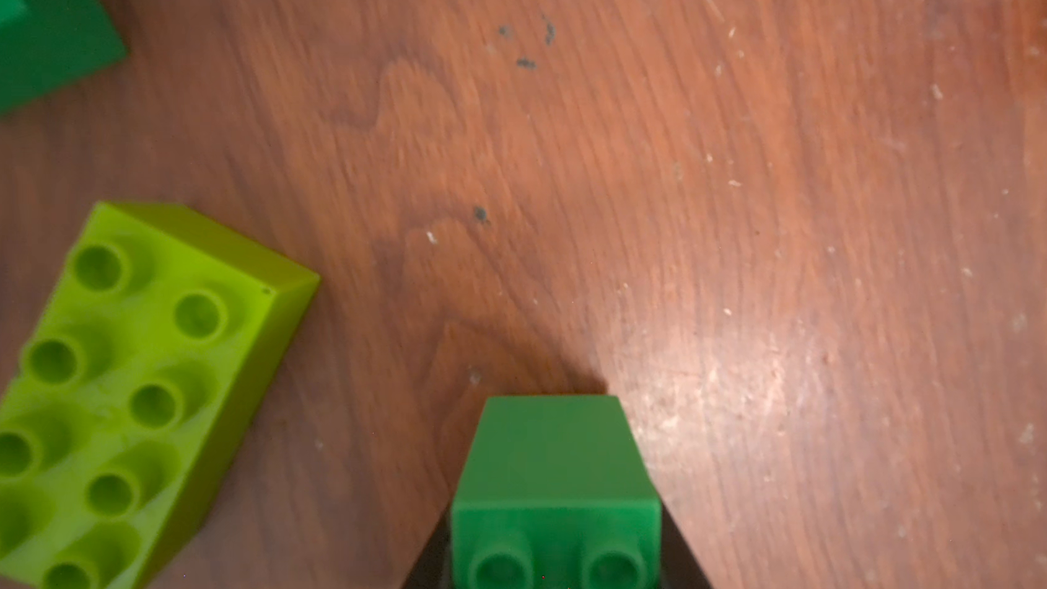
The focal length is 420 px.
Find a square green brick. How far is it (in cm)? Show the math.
Location: (556, 506)
Edges: (452, 503), (660, 503)
Size in pixels = 660 − 452 = 208 px
Physical size ≈ 3.3 cm
Distance from the camera = focal length × physical size / size in pixels = 420 × 3.3 / 208 = 6.7 cm
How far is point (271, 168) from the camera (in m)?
0.09
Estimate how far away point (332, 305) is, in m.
0.10
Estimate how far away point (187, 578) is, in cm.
9.6
